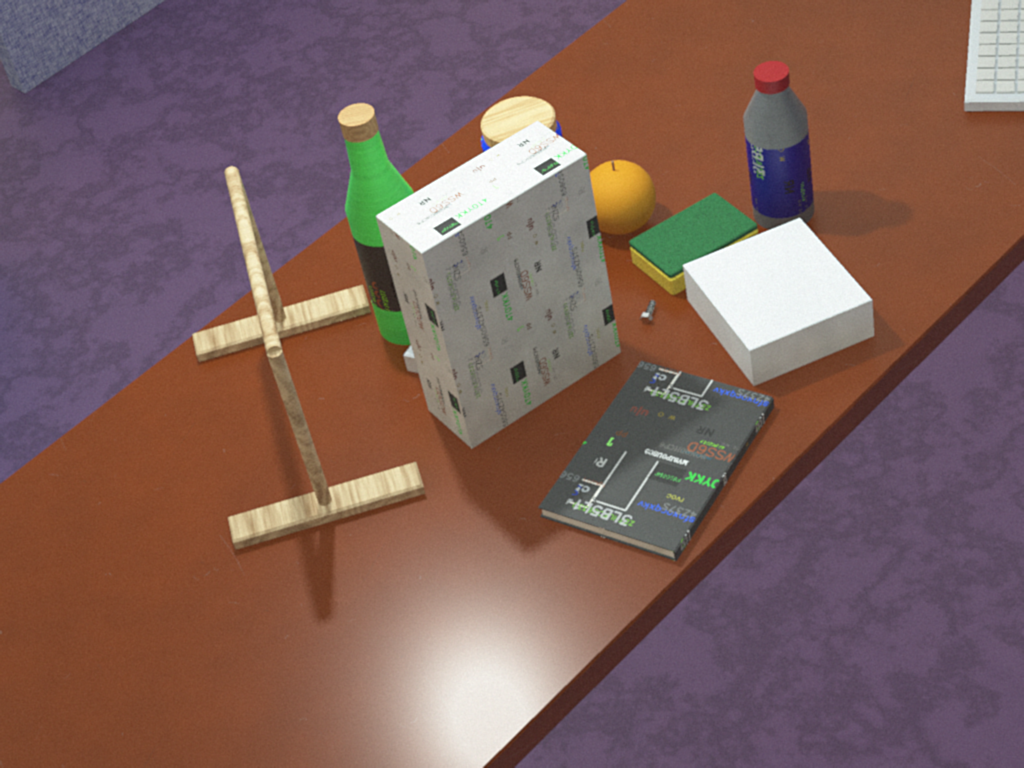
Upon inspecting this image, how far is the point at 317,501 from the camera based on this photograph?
5.344ft

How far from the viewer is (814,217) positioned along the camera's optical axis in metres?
1.80

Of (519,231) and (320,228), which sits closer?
(519,231)

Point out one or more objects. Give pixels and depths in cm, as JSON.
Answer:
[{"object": "book", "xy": [657, 459], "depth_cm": 160.1}, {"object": "sponge", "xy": [689, 239], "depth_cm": 176.3}]

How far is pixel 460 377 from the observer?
5.270ft

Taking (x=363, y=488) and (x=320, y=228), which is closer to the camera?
(x=363, y=488)

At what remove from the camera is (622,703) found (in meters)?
2.46

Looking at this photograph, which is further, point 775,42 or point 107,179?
point 107,179

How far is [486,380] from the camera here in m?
1.63

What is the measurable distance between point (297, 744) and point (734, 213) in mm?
628

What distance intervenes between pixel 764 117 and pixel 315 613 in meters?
0.57

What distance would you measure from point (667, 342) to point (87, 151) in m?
2.01

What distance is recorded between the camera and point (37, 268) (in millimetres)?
3273

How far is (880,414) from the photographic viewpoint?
8.968 feet

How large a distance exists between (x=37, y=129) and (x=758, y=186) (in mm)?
2104

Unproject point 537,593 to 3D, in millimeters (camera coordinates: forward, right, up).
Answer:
(1537, 20, -161)

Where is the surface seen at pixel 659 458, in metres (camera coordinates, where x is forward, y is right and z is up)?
(1.601, 0.118, -0.060)

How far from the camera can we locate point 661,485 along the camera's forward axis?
5.184ft
